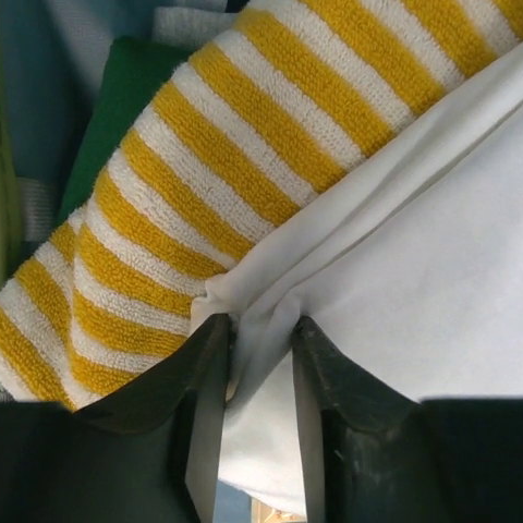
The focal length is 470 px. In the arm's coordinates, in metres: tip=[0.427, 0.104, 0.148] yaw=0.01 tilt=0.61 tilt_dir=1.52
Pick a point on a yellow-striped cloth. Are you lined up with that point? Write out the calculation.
Yellow-striped cloth: at (288, 100)
Spot straight below the gripper: (258, 324)
Gap right in the picture ≈ 0.008 m
Gap up in the picture ≈ 0.066 m
Picture right, in the arm's axes = (cos(yaw), sin(yaw)) = (cos(0.01), sin(0.01)) = (1.000, 0.010)
Picture up, in the arm's axes = (-sin(yaw), cos(yaw)) = (-0.010, 1.000)
Move = gap right × picture right + gap up × picture up = 0.008 × (1.000, 0.010) + 0.066 × (-0.010, 1.000) = (0.007, 0.066) m
Goal = tip + move = (0.427, 0.104) + (0.007, 0.066) = (0.434, 0.170) m
Distance to move = √(0.007² + 0.066²) = 0.066 m
Lined up (within 0.02 m)? 0.066 ≥ 0.02, so no
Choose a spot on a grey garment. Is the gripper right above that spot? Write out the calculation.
Grey garment: at (185, 27)
Spot straight below the gripper: (258, 324)
Gap right in the picture ≈ -0.026 m
Gap up in the picture ≈ 0.100 m
Picture right, in the arm's axes = (cos(yaw), sin(yaw)) = (cos(0.01), sin(0.01)) = (1.000, 0.010)
Picture up, in the arm's axes = (-sin(yaw), cos(yaw)) = (-0.010, 1.000)
Move = gap right × picture right + gap up × picture up = -0.026 × (1.000, 0.010) + 0.100 × (-0.010, 1.000) = (-0.027, 0.100) m
Goal = tip + move = (0.427, 0.104) + (-0.027, 0.100) = (0.400, 0.204) m
Distance to move = √((-0.027)² + 0.100²) = 0.104 m
Lined up (within 0.02 m)? 0.104 ≥ 0.02, so no
